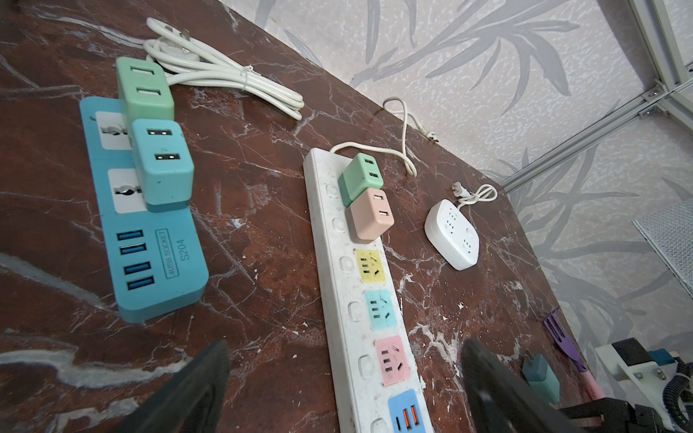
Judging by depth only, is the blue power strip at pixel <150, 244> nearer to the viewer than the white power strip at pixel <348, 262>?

yes

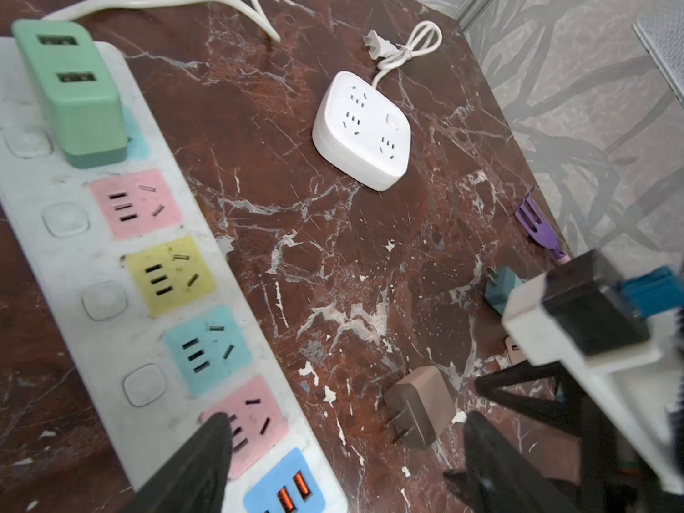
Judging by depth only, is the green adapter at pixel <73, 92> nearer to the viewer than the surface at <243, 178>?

yes

